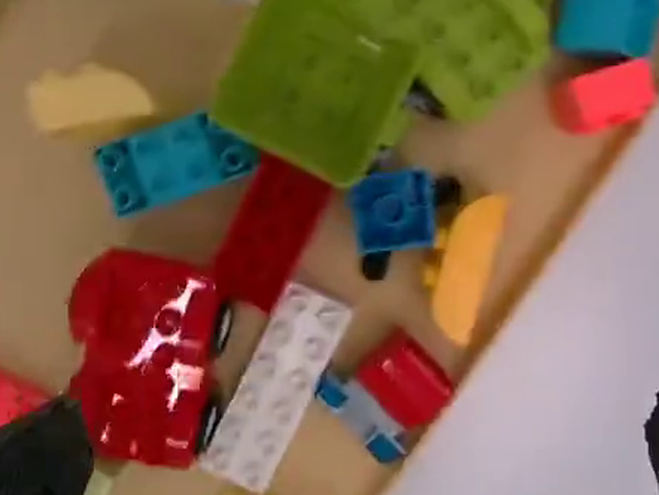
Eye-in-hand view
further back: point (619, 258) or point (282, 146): point (619, 258)
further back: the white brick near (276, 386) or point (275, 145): the white brick near (276, 386)
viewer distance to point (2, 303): 28.1cm
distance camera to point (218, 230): 27.1cm
